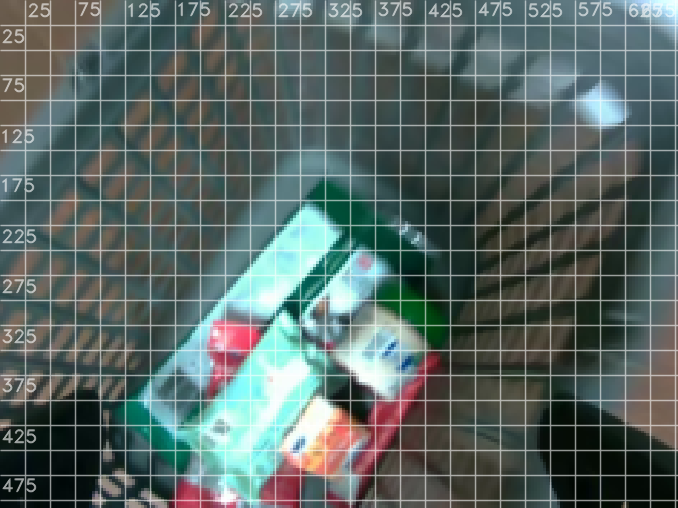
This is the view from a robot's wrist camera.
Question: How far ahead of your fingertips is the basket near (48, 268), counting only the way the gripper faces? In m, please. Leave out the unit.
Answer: 0.165

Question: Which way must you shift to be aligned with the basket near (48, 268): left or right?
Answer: left

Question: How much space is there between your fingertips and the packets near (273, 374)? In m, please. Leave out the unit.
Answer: 0.288

